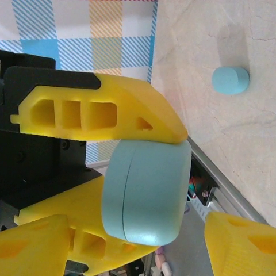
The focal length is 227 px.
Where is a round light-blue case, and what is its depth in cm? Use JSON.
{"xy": [147, 192], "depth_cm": 7.2}
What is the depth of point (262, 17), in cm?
29.0
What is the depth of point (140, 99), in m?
0.079
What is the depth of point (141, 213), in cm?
7.2
